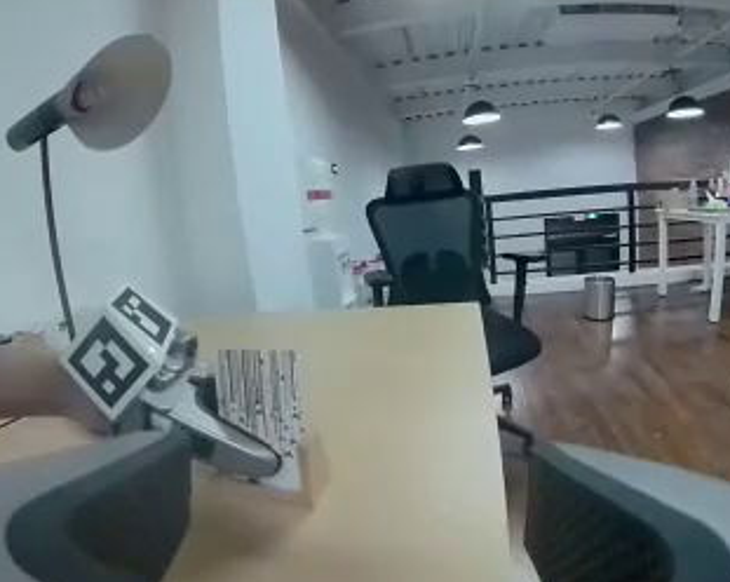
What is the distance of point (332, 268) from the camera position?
1910 millimetres

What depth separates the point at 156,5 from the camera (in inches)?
39.78

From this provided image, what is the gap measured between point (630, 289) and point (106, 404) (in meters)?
3.766

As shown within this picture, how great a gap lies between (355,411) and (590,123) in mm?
5323

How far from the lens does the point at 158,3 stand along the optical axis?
1.020 meters

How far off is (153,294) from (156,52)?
3.107ft

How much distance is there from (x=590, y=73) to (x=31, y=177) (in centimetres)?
558.7

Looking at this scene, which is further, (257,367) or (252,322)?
(252,322)

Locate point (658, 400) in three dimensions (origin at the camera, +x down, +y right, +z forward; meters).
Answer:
(0.507, 1.332, 1.338)

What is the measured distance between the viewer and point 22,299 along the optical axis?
2.143 feet

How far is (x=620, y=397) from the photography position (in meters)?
1.436

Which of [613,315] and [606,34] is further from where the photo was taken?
[606,34]

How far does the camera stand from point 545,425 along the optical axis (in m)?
1.374

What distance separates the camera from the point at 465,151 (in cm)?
437.3

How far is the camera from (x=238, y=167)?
1171 millimetres

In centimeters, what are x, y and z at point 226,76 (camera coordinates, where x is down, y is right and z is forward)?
(-76.9, -49.4, 109.8)

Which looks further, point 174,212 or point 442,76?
point 442,76

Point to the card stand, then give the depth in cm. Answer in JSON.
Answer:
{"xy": [261, 388], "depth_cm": 28.8}
